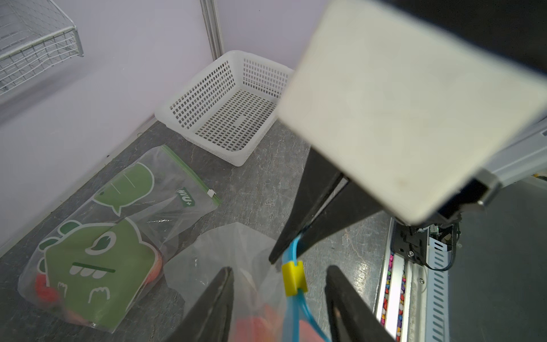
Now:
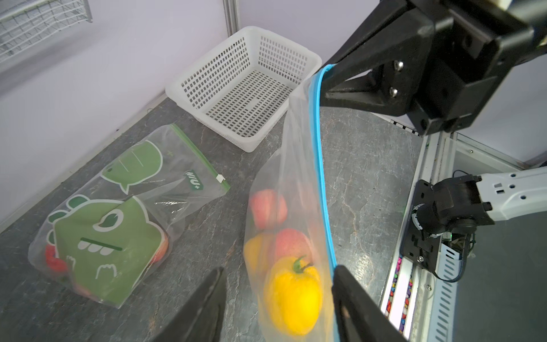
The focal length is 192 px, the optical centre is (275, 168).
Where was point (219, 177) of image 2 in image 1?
[209, 192]
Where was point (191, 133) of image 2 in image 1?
[181, 153]
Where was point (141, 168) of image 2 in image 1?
[133, 190]
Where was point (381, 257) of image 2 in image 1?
[373, 255]
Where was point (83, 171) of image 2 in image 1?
[74, 199]
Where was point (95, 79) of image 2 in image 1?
[85, 108]
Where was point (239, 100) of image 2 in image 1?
[227, 118]
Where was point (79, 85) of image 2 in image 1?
[70, 115]
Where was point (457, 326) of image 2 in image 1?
[453, 316]
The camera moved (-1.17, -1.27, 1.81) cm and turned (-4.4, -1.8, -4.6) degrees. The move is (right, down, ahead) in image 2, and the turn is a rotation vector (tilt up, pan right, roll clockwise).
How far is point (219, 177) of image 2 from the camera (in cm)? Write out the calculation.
In image 1: (209, 192)
Lens distortion: small
With the camera's turn undone = (209, 192) rotated by (4.4, 1.8, 4.6) degrees = (215, 172)
Parallax in y = 172 - 177 = -5 px, too small to triangulate
Depth ≈ 36.4 cm
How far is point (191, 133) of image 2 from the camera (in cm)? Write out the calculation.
In image 1: (181, 153)
Lens distortion: small
With the camera's turn undone = (181, 153) rotated by (4.4, 1.8, 4.6) degrees = (190, 131)
Parallax in y = 131 - 133 = -2 px, too small to triangulate
Depth ≈ 51.9 cm
